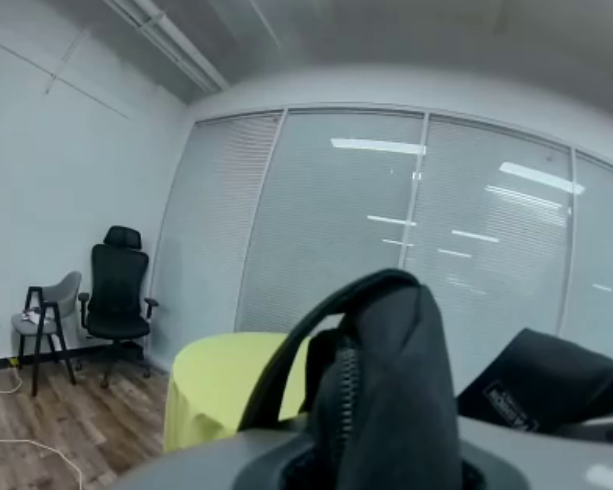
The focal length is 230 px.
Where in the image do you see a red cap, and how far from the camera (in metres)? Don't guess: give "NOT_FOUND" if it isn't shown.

NOT_FOUND

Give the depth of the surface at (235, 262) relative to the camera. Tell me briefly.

1.80 m, roughly.

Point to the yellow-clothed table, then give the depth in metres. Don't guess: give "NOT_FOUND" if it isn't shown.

(215, 381), 0.65 m

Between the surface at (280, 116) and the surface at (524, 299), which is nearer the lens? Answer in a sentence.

That's the surface at (524, 299).

